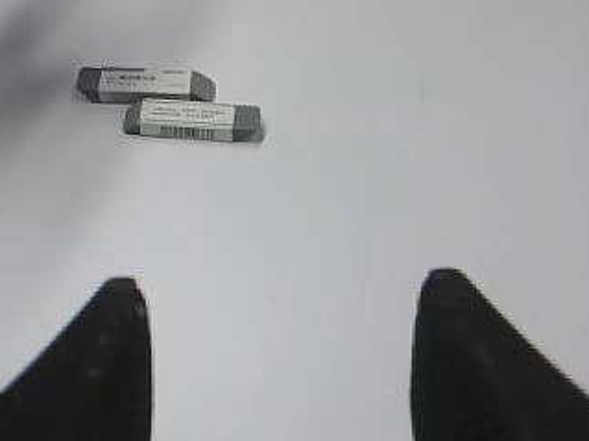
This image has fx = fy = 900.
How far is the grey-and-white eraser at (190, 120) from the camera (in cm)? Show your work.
Physical span ≈ 6.3 cm
Endpoints: (126, 117), (261, 125)
Span in pixels = √((261 − 126)² + (125 − 117)²) = 135 px
Distance = focal length × physical span / span in pixels = 900 × 6.3 / 135 = 42.0 cm
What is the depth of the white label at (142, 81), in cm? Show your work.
Physical span ≈ 4.3 cm
Endpoints: (100, 80), (191, 83)
Span in pixels = √((191 − 100)² + (83 − 80)²) = 91 px
Distance = focal length × physical span / span in pixels = 900 × 4.3 / 91 = 42.5 cm
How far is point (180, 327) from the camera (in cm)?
36.5
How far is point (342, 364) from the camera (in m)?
0.356
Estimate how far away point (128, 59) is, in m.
0.450
